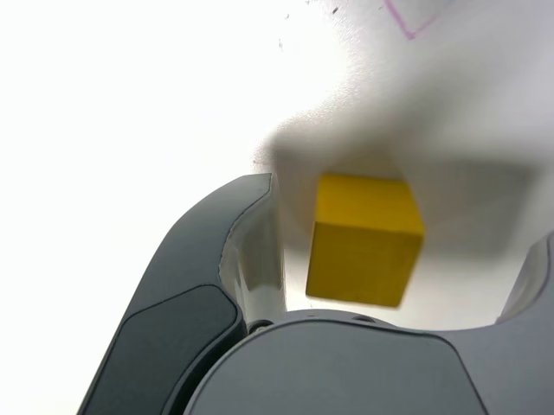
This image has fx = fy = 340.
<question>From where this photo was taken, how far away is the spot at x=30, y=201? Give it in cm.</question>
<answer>The depth of the spot at x=30, y=201 is 19.1 centimeters.</answer>
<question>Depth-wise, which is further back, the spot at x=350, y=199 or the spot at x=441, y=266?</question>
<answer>Comparing how far the spot at x=350, y=199 and the spot at x=441, y=266 are from the camera, the farther is the spot at x=441, y=266.</answer>
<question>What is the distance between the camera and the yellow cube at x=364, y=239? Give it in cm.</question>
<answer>The estimated depth of the yellow cube at x=364, y=239 from the camera is 12.5 centimeters.</answer>
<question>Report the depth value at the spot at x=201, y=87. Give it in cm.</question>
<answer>Judging by eye, the spot at x=201, y=87 is 14.3 centimeters from the camera.</answer>
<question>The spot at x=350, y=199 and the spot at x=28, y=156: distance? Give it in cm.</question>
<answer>Measured point to point, the spot at x=350, y=199 and the spot at x=28, y=156 are 16.5 centimeters apart.</answer>
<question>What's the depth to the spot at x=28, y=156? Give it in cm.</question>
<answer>The spot at x=28, y=156 appears at a camera distance of 17.4 centimeters.</answer>
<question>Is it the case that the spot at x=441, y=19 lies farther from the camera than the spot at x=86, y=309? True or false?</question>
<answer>false</answer>
